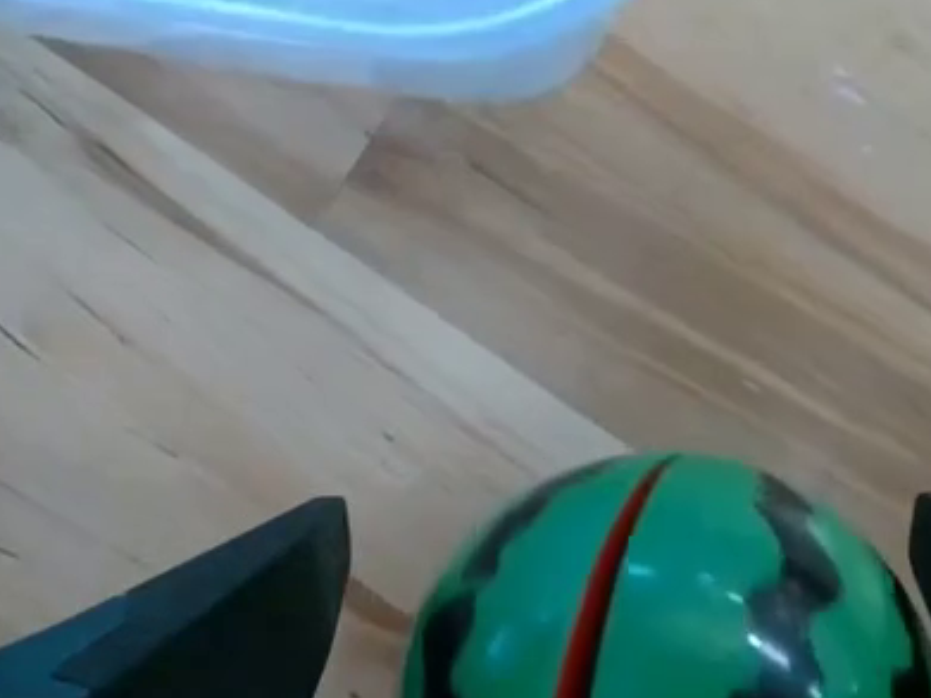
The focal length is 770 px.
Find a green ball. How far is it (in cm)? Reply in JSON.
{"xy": [672, 670], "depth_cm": 7.1}
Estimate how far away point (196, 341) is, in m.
0.134
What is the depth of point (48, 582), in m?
0.136
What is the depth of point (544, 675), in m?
0.073
